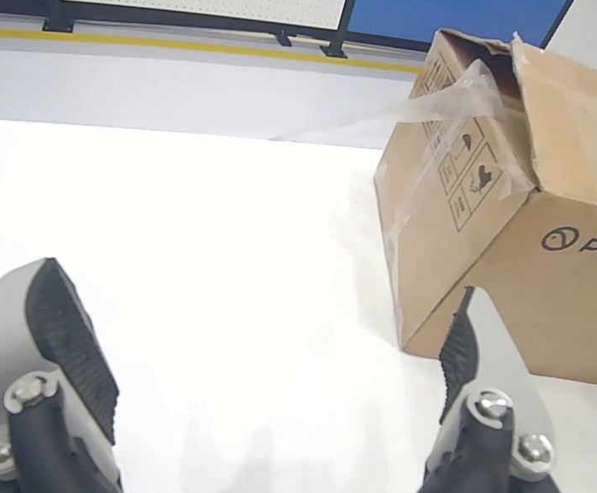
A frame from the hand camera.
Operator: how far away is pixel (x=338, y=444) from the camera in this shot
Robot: 10.0 in
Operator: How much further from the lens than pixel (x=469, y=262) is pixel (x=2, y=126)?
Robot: 5.7 in
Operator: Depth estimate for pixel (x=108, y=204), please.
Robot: 13.9 in
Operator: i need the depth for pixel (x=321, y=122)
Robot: 74.1 in
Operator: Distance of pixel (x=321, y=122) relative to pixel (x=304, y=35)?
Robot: 32.5 in
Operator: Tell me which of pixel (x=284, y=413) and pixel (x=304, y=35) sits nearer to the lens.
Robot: pixel (x=284, y=413)
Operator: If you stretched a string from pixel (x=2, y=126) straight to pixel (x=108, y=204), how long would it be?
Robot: 6.4 in
